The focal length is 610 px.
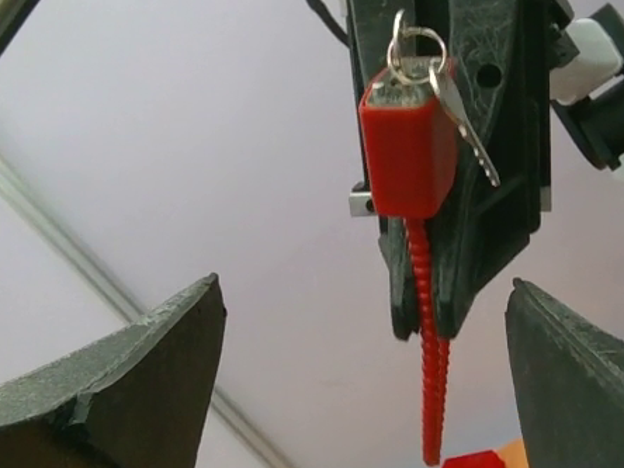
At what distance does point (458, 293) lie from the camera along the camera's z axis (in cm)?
15.9

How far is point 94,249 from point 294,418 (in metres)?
0.44

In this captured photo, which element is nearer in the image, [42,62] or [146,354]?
[146,354]

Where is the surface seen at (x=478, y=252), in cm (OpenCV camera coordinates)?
(5.2, 0.6, 18.6)

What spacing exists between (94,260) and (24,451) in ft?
3.40

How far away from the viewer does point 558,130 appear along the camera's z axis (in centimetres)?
73.7

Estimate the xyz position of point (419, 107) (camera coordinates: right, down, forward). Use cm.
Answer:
(2.4, -2.8, 13.4)

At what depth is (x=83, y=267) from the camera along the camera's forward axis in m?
1.03

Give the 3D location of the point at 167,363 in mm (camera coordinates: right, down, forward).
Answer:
(-24, 22, 107)

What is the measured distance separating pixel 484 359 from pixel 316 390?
28.4cm

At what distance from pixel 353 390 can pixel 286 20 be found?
576 millimetres

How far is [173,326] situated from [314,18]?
2.413 ft

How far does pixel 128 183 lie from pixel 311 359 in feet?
1.31

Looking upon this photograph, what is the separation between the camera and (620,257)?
30.41 inches

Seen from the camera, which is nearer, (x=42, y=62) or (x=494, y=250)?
(x=494, y=250)

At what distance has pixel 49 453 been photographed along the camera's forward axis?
6.9 centimetres

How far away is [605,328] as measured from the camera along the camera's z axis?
0.81 meters

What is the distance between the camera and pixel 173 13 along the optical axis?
845 millimetres

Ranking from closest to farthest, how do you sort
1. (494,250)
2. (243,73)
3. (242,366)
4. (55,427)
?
1. (55,427)
2. (494,250)
3. (243,73)
4. (242,366)

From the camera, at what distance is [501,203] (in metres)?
0.20

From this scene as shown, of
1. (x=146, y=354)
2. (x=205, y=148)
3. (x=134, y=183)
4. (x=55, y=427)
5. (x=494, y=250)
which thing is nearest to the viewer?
(x=55, y=427)

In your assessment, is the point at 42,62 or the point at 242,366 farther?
the point at 242,366

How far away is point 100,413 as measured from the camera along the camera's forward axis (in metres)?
0.08
